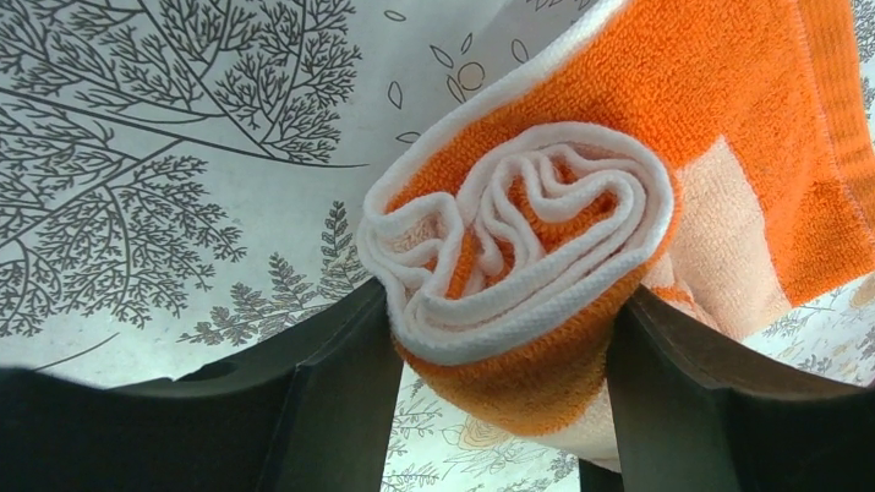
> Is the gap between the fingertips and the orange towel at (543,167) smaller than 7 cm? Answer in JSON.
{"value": true}
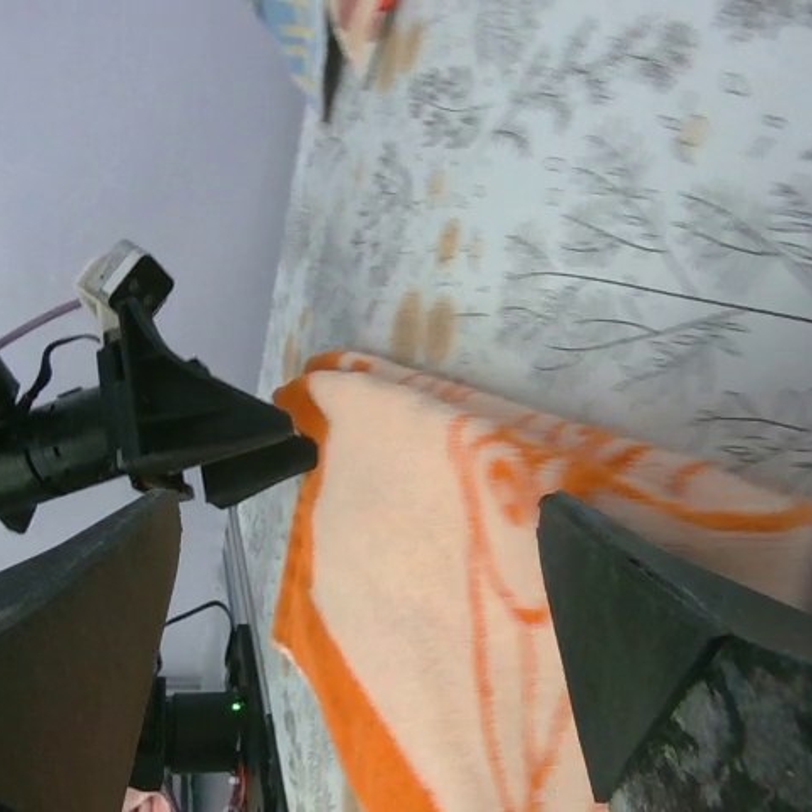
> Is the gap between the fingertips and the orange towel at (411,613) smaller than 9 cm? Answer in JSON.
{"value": false}
